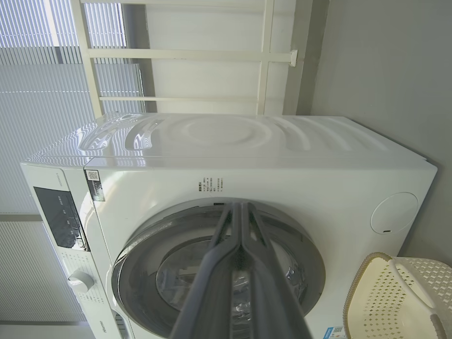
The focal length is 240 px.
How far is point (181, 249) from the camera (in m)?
0.493
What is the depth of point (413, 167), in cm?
45.3
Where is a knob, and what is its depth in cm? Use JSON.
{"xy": [79, 282], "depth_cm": 53.4}
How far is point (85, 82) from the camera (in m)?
1.146
